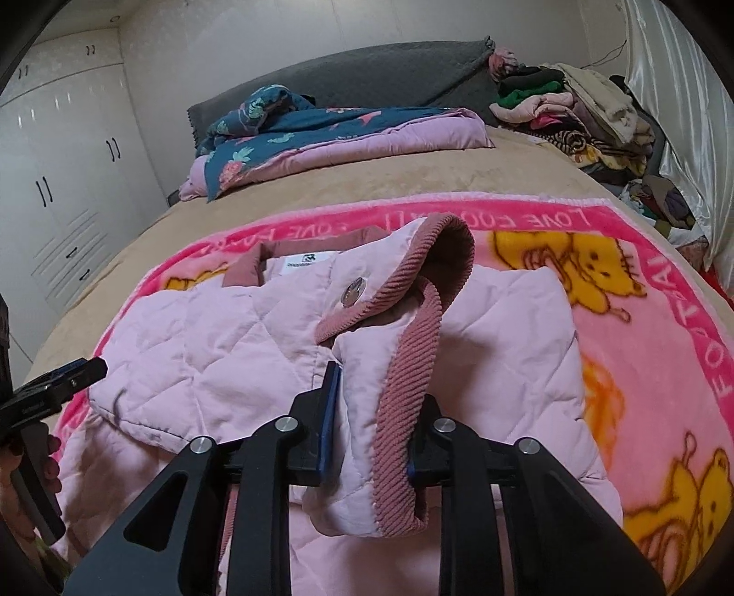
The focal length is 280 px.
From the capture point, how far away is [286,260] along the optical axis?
1.197 feet

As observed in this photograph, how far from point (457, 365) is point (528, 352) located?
51 millimetres

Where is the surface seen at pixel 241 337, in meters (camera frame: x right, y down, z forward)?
(-0.083, 0.024, 0.173)

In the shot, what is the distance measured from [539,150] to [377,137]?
606mm

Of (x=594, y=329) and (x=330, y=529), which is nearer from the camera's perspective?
(x=330, y=529)

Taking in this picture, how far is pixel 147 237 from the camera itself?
92.7cm

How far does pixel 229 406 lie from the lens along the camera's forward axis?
0.469 ft

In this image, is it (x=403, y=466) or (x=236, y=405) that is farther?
(x=236, y=405)

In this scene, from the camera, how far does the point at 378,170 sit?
78.1cm

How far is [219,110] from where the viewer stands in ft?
4.601

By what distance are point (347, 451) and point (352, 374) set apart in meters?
0.025

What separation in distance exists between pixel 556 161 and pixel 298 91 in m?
1.512

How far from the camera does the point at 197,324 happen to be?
7.76 inches

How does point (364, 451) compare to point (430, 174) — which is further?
point (430, 174)

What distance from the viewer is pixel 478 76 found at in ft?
3.845

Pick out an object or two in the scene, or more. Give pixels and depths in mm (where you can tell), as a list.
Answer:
- grey headboard (376, 69): 1259 mm
- metal snap (353, 290)

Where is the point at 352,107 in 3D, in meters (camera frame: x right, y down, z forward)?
(-0.079, -1.162, 1.393)

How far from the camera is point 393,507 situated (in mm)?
62
